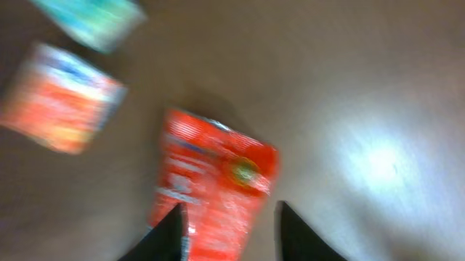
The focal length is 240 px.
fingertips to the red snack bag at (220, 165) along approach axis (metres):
0.11
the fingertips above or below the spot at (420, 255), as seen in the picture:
above
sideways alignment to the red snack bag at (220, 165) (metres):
left by 0.01
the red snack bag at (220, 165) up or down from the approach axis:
down
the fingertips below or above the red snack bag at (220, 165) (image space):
below
